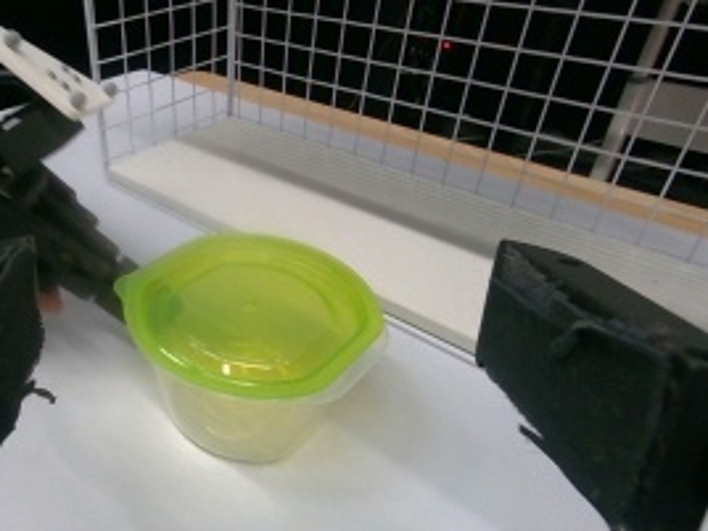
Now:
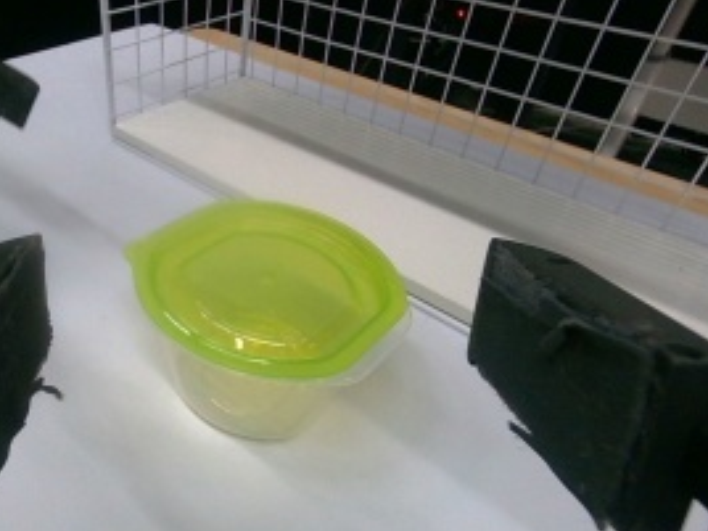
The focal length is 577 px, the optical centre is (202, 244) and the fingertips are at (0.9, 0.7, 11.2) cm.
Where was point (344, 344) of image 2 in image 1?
[324, 363]
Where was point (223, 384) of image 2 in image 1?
[215, 410]
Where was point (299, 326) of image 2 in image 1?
[284, 349]
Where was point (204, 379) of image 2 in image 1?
[198, 406]
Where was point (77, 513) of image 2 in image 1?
out of view
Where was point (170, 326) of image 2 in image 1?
[162, 357]
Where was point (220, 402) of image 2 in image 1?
[213, 429]
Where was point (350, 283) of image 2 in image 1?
[329, 307]
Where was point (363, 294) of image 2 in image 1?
[342, 316]
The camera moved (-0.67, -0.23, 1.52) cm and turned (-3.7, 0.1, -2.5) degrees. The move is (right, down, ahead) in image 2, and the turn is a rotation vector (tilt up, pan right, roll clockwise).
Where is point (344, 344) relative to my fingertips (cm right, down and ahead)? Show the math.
In image 1: (324, 363)
Lens distortion: small
Corrected for the turn = (324, 363) rotated by (3.7, -0.1, 2.5) degrees = (317, 330)
Disparity in x = 317 - 344 = -27 px
Pixels from centre = 317 - 202 = 115 px
Depth = (focal length * move right - pixels from centre * move ahead) / disparity = (577 * (-0.67) - 115 * 1.52) / (-27) = (-386.59 - 174.8) / (-27) = -561.39 / (-27) = 20.8 cm
Right of the camera = (x - centre x) * depth / focal length = (344 - 202) * 20.8 / 577 = 5.1 cm
Down from the camera = (y - centre y) * depth / focal length = (344 - 244) * 20.8 / 577 = 3.6 cm
From the fingertips = (right, down, depth) - fingertips = (5.1, 3.6, 20.8) - (0.9, 0.7, 11.2) = (4.2, 2.9, 9.6) cm
If I closed now, would that point be between the fingertips? no
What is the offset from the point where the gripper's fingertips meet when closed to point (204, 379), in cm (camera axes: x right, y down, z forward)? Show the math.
In image 1: (198, 406)
Lens distortion: small, but the parallax is too slight for a reliable depth
Depth: about 24.0 cm
Right of the camera = (x - centre x) * depth / focal length = (204 - 202) * 24.0 / 577 = 0.1 cm
Down from the camera = (y - centre y) * depth / focal length = (379 - 244) * 24.0 / 577 = 5.6 cm
From the fingertips = (right, down, depth) - fingertips = (0.1, 5.6, 24.0) - (0.9, 0.7, 11.2) = (-0.8, 4.9, 12.8) cm
If I closed now, would that point be between the fingertips? no
